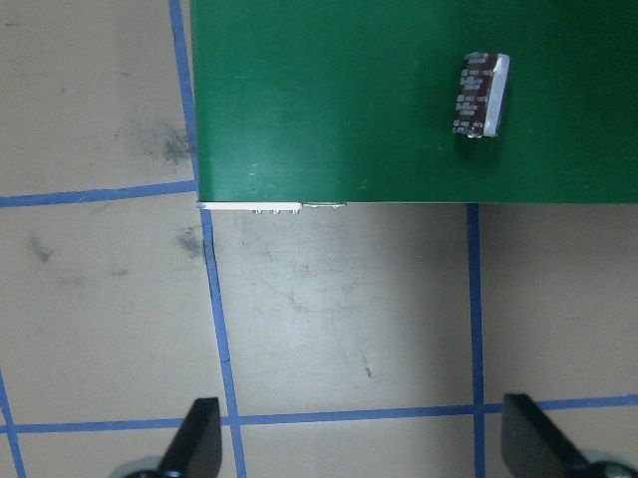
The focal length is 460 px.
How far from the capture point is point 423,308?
16.90 inches

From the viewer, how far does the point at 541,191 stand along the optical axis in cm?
32.9

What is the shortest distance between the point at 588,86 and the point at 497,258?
160 mm

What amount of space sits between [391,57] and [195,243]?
0.784 feet

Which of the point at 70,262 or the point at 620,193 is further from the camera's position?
the point at 70,262

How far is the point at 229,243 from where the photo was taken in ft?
1.410

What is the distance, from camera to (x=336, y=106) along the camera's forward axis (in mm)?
330

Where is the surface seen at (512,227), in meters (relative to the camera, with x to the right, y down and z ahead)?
(0.169, -0.009, 0.410)

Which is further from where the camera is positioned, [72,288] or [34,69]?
[72,288]

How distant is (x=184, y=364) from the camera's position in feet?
1.494

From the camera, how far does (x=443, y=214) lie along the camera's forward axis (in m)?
0.412

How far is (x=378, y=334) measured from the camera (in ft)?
1.433

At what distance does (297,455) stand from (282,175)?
29.4cm

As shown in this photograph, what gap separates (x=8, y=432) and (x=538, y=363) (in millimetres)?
544

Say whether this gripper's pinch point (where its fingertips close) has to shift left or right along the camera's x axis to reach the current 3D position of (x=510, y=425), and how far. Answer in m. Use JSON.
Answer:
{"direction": "right", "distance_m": 0.044}

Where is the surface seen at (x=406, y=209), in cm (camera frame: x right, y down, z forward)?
(7.4, -2.6, 41.4)

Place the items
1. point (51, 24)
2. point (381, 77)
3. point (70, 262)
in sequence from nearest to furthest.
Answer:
point (381, 77) < point (51, 24) < point (70, 262)

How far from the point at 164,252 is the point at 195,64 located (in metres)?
0.182

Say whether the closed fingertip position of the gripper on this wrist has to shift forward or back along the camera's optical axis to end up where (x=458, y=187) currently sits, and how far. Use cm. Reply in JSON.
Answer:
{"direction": "forward", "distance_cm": 17.2}

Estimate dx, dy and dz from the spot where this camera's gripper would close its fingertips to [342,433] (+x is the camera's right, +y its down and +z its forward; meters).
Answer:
(0.007, 0.136, 0.298)

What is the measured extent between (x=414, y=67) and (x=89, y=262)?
34.3 centimetres

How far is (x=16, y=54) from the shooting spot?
410 millimetres

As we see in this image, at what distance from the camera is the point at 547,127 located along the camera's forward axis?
0.323 m

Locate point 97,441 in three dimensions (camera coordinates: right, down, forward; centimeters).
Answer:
(-23.5, 21.2, 47.8)

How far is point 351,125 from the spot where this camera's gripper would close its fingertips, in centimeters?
22.1

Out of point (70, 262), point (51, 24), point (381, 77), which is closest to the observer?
point (381, 77)

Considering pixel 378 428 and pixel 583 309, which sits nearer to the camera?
pixel 583 309
